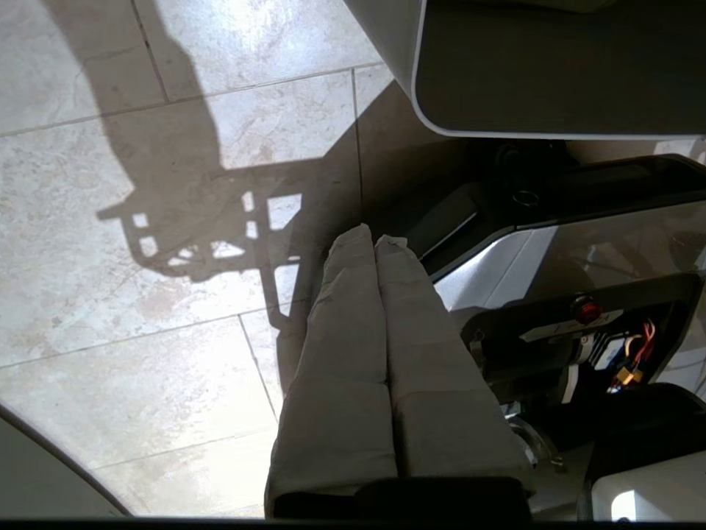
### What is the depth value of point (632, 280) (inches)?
The range from the camera to point (632, 280) is 18.9 in.

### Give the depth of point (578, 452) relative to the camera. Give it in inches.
Measured from the camera, point (578, 452) is 16.3 in away.

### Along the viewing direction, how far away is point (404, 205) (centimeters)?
The z-distance from the camera to point (404, 205) is 64.2 cm.

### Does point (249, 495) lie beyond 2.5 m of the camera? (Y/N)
N.

